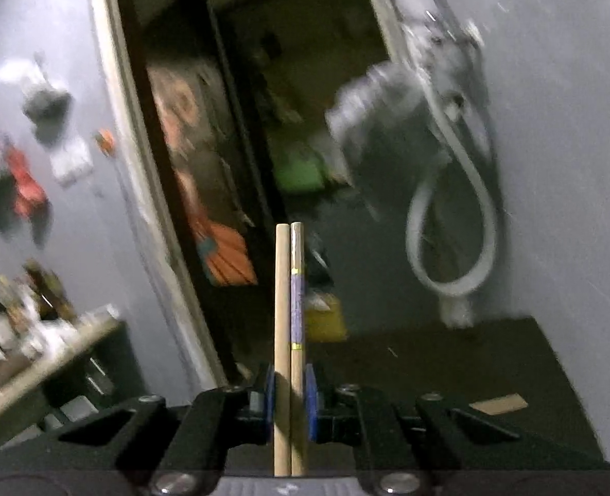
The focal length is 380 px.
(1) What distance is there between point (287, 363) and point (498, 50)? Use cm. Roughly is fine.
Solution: 53 cm
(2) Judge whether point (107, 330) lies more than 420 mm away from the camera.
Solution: yes
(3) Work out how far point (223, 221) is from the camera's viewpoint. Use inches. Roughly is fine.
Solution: 72 in
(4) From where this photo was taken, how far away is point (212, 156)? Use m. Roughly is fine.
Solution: 1.75 m
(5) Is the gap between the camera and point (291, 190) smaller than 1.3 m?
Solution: no
